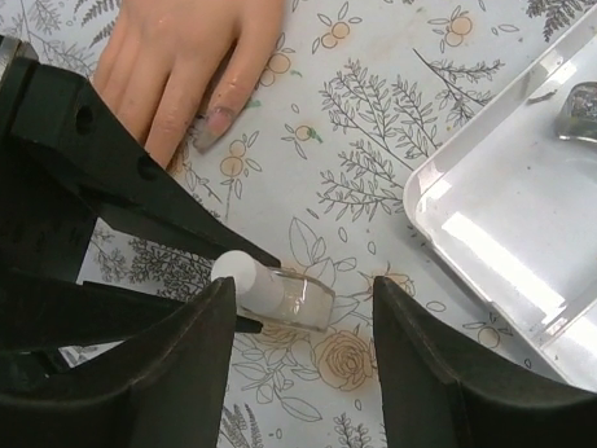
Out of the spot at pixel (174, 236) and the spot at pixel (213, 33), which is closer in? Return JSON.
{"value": "spot at pixel (174, 236)"}
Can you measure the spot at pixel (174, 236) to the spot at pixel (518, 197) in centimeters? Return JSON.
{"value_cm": 14.8}
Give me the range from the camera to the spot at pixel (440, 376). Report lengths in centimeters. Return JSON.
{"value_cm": 7.7}
